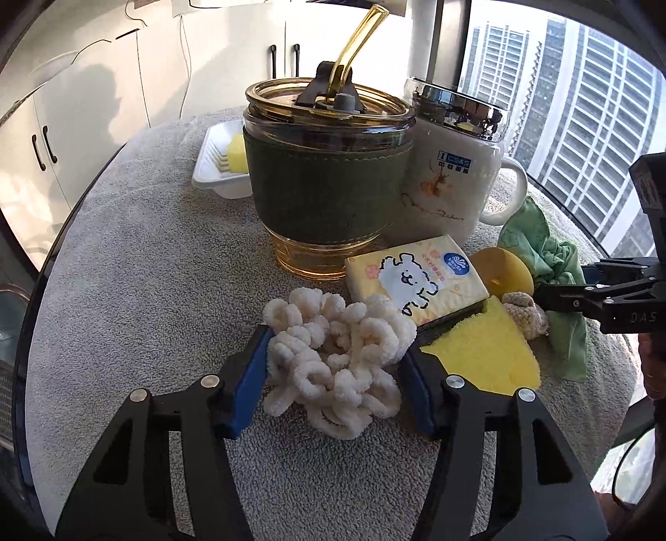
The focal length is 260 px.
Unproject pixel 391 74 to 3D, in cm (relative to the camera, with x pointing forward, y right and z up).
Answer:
(61.3, 18.6, 59.0)

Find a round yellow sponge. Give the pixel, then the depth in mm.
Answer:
[504,271], 135 mm

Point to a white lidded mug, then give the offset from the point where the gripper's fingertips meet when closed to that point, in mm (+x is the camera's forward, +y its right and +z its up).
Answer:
[450,166], offset (-1, 70, 93)

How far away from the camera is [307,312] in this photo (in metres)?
0.115

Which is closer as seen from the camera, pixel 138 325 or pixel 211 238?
pixel 138 325

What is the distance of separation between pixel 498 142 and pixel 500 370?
13.6 centimetres

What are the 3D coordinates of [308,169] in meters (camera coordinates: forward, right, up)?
(0.099, -0.009, 0.039)

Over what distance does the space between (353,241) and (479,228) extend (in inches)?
6.16

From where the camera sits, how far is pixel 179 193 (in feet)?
0.755

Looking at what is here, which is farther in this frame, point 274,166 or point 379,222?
point 379,222

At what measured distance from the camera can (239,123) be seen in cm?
31.3

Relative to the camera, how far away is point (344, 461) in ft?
0.311

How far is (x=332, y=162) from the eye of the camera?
9.6 centimetres

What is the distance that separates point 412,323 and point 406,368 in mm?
19

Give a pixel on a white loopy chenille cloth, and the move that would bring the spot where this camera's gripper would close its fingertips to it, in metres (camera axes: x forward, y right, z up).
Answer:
(337, 366), offset (-0.034, 0.003, -0.005)

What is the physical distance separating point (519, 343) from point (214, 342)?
17.3 cm

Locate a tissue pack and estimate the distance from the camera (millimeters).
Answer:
(416, 283), 134 millimeters

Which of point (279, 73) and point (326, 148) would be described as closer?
point (326, 148)

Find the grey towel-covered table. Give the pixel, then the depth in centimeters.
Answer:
[145,291], 14.8 centimeters

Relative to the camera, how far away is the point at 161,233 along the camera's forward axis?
0.191 m

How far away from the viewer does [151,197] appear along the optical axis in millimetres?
226

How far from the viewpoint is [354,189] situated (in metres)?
0.108
